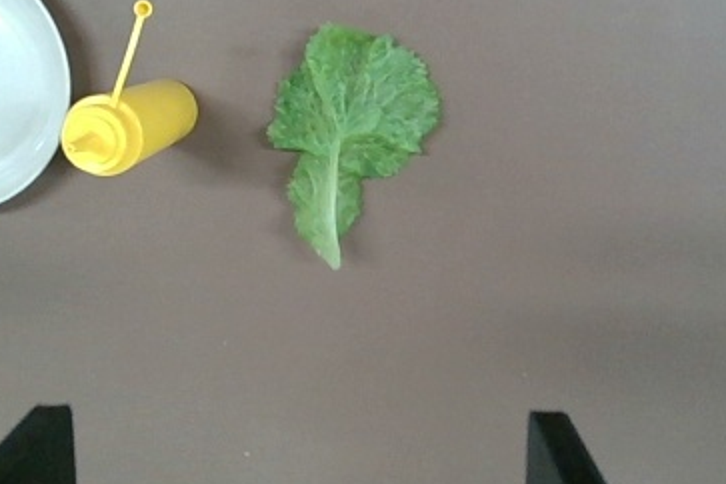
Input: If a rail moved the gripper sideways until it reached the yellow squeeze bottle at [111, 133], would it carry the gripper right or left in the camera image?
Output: left
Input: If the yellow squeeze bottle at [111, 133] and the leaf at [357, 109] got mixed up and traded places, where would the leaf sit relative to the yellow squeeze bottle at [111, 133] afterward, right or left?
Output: left
